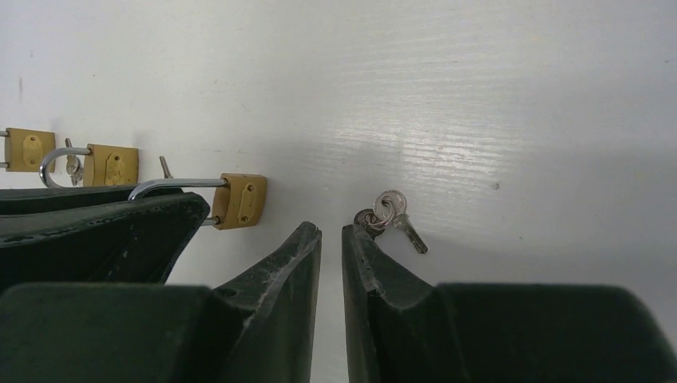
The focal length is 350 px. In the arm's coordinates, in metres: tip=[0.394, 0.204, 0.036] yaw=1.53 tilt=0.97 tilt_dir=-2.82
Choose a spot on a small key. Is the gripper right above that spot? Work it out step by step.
Small key: at (370, 219)
Going straight down, the gripper lands at: (355, 226)
Error right in the picture ≈ 0.008 m
Error up in the picture ≈ 0.004 m
Picture right, in the arm's axes = (cos(yaw), sin(yaw)) = (cos(1.53), sin(1.53)) = (0.041, 0.999)
Picture up, in the arm's axes = (-sin(yaw), cos(yaw)) = (-0.999, 0.041)
Move = error right * picture right + error up * picture up = 0.008 * (0.041, 0.999) + 0.004 * (-0.999, 0.041) = (-0.004, 0.008) m
New position = tip + move = (0.394, 0.204) + (-0.004, 0.008) = (0.390, 0.212) m
Length of the move = sqrt((-0.004)^2 + 0.008^2) = 0.009 m
Lined up (within 0.02 m)? 0.009 < 0.02, so yes
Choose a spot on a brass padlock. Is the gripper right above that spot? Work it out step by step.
Brass padlock: at (238, 203)
Going straight down, the gripper lands at: (355, 226)
Error right in the picture ≈ -0.059 m
Error up in the picture ≈ 0.011 m
Picture right, in the arm's axes = (cos(yaw), sin(yaw)) = (cos(1.53), sin(1.53)) = (0.041, 0.999)
Picture up, in the arm's axes = (-sin(yaw), cos(yaw)) = (-0.999, 0.041)
Move = error right * picture right + error up * picture up = -0.059 * (0.041, 0.999) + 0.011 * (-0.999, 0.041) = (-0.013, -0.058) m
New position = tip + move = (0.394, 0.204) + (-0.013, -0.058) = (0.381, 0.146) m
Length of the move = sqrt((-0.013)^2 + (-0.058)^2) = 0.059 m
Lined up (within 0.02 m)? 0.059 >= 0.02, so no
